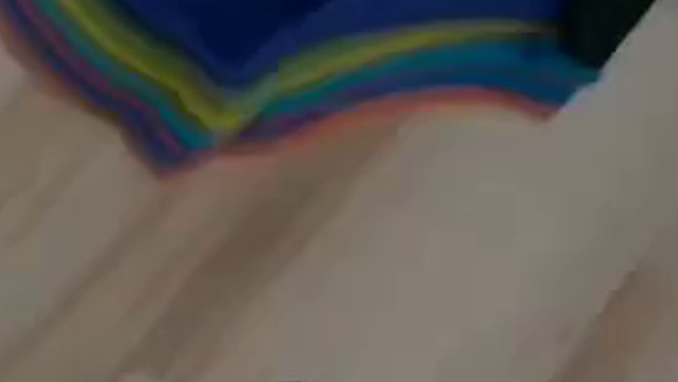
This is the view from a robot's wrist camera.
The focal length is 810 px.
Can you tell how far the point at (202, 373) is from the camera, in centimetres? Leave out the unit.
28.0

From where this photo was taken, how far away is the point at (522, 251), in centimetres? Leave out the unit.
33.3

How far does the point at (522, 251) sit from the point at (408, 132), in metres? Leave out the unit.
0.066

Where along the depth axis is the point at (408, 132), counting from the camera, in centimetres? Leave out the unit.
33.1

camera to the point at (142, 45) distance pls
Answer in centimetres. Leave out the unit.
12.8

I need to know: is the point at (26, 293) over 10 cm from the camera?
yes

